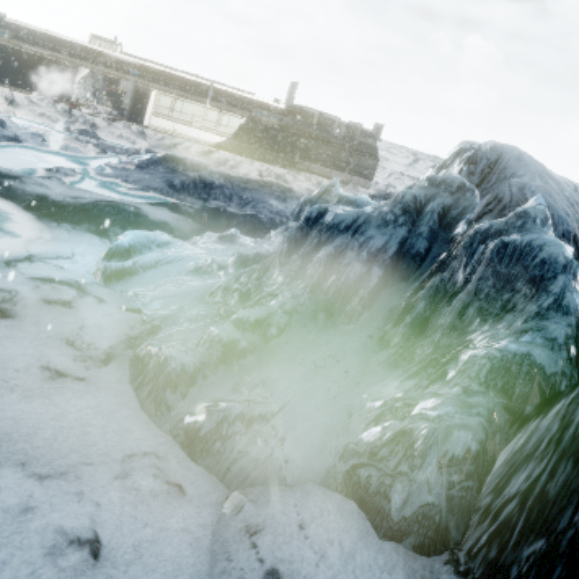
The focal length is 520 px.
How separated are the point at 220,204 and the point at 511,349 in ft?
57.4

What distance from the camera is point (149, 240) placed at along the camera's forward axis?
42.0ft

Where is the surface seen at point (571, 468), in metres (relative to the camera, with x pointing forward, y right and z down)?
(4.87, 2.39, 1.47)

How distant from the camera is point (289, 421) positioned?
6792 millimetres

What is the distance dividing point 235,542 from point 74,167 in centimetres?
2057

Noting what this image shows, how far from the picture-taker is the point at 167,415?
24.2 feet

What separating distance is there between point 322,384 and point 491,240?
2.97 meters

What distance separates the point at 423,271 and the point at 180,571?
5.08 meters

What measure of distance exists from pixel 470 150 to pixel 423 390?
616 centimetres

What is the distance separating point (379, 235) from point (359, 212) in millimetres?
698

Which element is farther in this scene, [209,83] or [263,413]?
[209,83]

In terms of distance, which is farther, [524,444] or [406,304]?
[406,304]

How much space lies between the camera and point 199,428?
7.00 metres

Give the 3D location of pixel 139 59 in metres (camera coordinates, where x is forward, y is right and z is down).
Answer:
(38.59, -11.97, -18.34)

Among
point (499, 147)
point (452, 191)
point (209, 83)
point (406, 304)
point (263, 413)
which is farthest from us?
point (209, 83)

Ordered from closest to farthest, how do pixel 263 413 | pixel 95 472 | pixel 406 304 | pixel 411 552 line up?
pixel 411 552, pixel 95 472, pixel 263 413, pixel 406 304

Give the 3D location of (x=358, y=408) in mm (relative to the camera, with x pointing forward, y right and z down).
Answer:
(6733, 816, 1379)

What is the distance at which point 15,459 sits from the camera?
19.6 ft

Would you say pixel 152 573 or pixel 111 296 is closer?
pixel 152 573

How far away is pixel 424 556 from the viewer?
5.66 m

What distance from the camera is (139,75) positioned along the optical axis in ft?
144

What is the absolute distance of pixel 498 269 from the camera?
264 inches

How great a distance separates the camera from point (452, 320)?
689 cm
